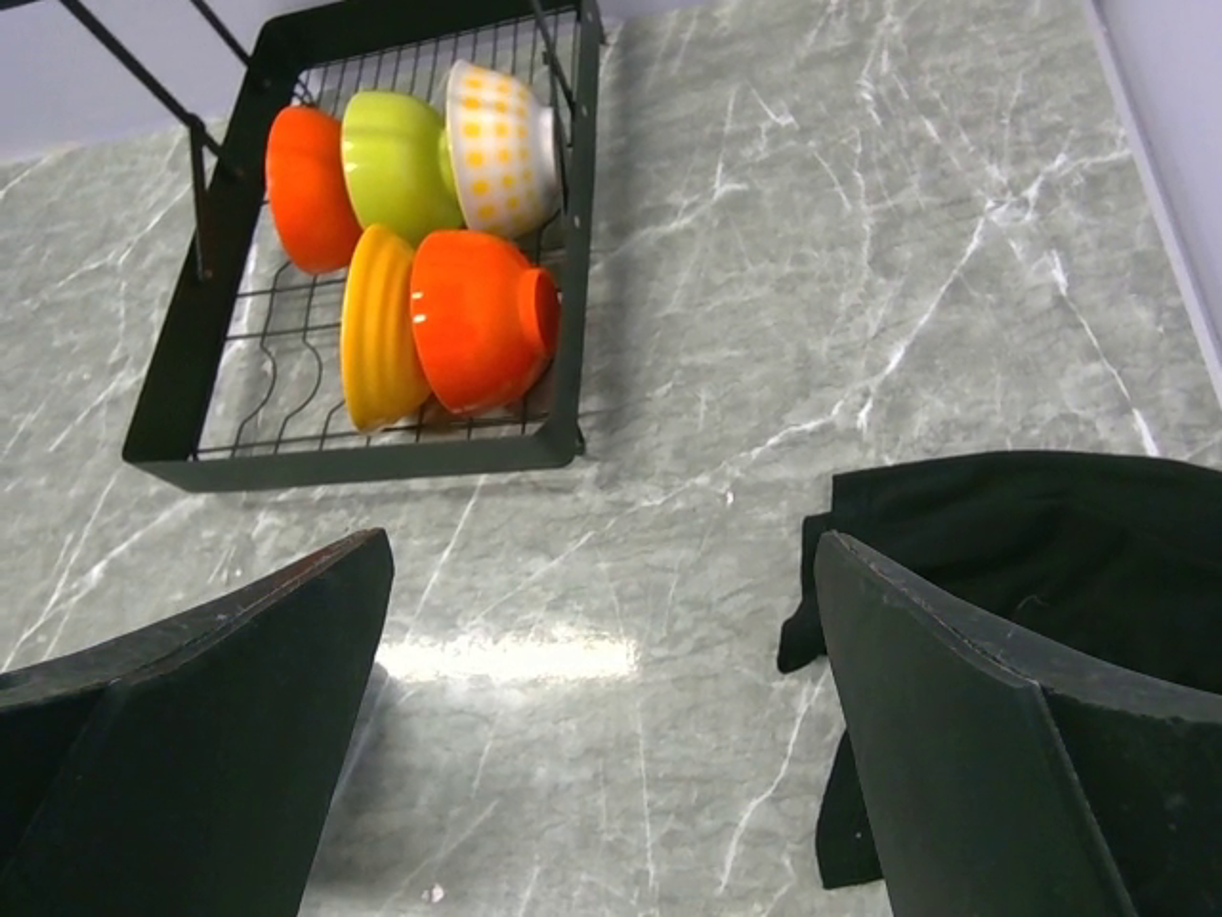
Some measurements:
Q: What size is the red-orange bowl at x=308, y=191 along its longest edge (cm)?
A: close to 10.8 cm
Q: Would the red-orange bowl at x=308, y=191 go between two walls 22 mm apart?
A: no
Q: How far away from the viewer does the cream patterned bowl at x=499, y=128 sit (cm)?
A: Around 44.4 cm.
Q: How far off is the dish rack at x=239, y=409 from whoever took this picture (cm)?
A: Approximately 53.8 cm.
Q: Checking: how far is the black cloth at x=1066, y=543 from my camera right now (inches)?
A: The black cloth at x=1066, y=543 sits about 14.3 in away.
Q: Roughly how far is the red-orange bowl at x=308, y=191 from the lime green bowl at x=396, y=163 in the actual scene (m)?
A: 0.065 m or so.
